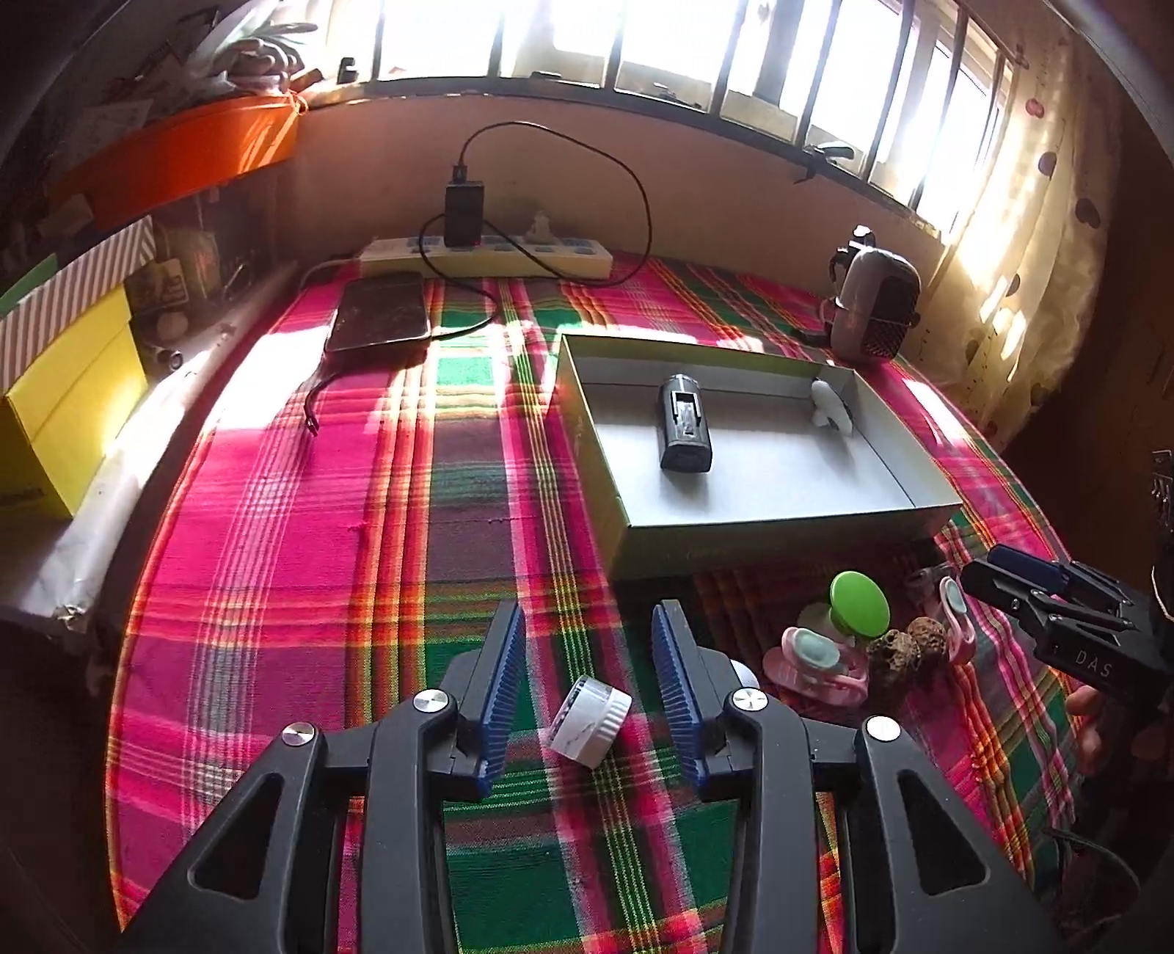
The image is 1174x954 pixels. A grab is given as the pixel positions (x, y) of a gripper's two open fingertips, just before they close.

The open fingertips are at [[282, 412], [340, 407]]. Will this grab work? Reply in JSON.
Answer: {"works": true}

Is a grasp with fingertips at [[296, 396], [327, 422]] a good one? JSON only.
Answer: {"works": false, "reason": "slips"}

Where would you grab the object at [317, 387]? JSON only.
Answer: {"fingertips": [[290, 412], [331, 406]]}

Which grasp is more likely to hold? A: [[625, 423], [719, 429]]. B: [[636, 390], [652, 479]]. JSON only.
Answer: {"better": "A", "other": "slips"}

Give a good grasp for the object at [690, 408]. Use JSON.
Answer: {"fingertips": [[636, 428], [713, 438]]}

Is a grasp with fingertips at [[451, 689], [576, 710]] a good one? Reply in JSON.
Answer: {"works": false, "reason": "finger_hits_object"}

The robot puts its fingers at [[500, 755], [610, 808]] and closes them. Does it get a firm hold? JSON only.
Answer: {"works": false, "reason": "slips"}

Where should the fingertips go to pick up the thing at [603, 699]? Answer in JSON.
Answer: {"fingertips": [[528, 701], [637, 754]]}

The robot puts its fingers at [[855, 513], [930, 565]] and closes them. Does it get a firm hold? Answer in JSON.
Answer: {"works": true}

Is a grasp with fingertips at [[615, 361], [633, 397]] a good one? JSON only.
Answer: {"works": false, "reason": "off_balance"}

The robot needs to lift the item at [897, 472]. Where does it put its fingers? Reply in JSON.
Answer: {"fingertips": [[535, 447], [653, 451]]}

